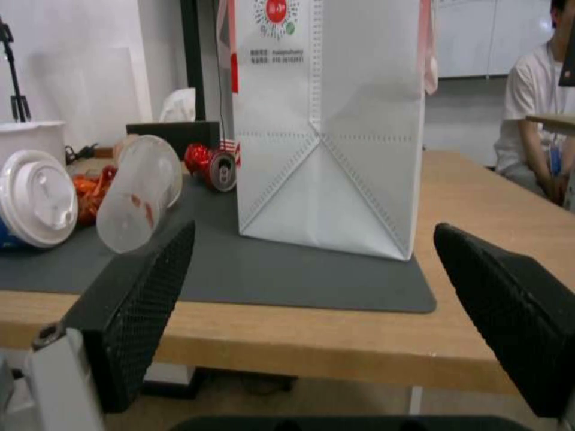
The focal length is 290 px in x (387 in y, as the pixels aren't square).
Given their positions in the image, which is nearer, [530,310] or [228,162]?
[530,310]

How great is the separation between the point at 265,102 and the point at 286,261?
0.418ft

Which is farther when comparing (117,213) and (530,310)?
(117,213)

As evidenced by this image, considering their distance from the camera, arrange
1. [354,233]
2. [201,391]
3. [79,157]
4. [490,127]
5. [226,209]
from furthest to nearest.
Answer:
[490,127]
[201,391]
[79,157]
[226,209]
[354,233]

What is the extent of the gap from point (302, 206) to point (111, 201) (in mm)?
207

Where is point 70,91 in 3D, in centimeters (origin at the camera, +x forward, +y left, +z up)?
(86.6, 65.5, 28.6)

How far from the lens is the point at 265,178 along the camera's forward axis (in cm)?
32.6

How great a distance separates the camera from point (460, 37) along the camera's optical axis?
7.322 ft

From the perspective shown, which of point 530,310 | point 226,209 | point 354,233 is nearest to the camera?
point 530,310

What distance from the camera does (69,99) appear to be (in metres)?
0.874

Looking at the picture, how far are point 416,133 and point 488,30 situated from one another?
2.616 meters

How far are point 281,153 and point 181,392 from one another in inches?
41.34

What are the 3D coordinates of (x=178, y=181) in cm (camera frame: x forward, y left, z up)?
(43.4, 16.4, 4.0)

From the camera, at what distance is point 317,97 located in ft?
0.944

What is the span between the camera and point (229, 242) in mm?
332

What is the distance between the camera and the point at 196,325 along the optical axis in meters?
0.217

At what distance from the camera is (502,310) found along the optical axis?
85 millimetres

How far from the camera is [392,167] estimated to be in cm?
27.1

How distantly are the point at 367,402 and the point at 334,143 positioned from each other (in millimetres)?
1016

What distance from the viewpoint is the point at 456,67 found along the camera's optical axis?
7.501ft

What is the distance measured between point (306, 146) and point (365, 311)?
142mm

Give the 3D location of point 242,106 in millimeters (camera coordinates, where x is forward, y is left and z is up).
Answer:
(316, 50, 90)

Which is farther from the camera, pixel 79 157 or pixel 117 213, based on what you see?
pixel 79 157
